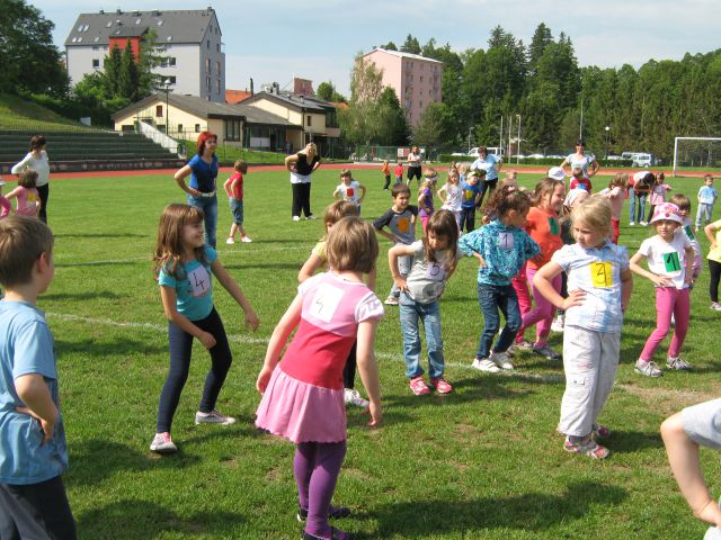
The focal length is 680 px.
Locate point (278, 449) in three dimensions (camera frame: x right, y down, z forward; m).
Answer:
(-0.60, 1.31, 4.99)

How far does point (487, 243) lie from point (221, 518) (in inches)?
144

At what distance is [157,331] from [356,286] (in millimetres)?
4964

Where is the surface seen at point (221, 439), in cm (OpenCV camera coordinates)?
(-104, 127, 512)

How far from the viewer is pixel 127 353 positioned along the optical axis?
712 centimetres

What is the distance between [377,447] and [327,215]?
6.07 ft

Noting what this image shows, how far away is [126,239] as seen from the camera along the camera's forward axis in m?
15.3

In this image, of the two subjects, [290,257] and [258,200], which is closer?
[290,257]

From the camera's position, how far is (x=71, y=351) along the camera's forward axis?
7.14 m

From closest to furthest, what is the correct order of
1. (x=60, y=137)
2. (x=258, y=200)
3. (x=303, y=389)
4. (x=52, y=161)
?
1. (x=303, y=389)
2. (x=258, y=200)
3. (x=52, y=161)
4. (x=60, y=137)

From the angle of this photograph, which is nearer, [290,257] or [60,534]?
[60,534]

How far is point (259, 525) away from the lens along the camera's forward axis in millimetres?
3994

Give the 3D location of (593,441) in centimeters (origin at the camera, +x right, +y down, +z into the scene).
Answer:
(170, 126, 500)

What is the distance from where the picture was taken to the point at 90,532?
3881 millimetres

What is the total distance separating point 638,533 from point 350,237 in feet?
7.82

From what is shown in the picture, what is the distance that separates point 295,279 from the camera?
437 inches

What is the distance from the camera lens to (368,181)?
38.1 m

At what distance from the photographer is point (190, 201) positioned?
11.0m

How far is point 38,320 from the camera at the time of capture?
9.07 feet

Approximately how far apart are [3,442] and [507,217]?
4.88 m

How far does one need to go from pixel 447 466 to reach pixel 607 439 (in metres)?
1.38

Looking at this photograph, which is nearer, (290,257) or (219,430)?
(219,430)

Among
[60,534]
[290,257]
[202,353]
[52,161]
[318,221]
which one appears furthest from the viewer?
[52,161]
